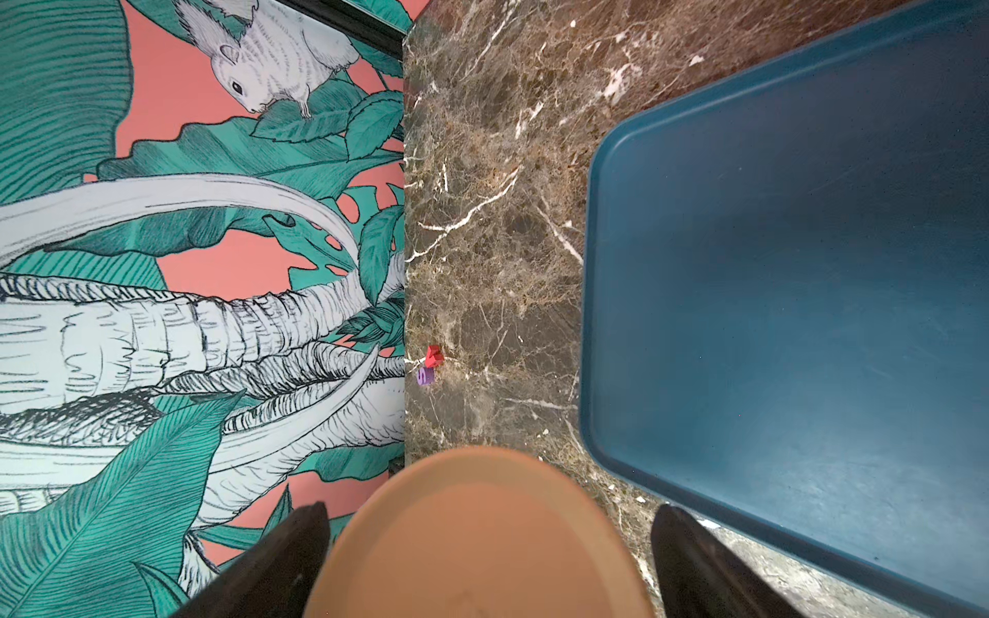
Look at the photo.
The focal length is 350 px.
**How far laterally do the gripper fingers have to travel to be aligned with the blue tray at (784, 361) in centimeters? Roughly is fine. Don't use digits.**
Eighteen centimetres to the right.

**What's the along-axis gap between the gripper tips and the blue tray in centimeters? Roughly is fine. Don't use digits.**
Eleven centimetres.

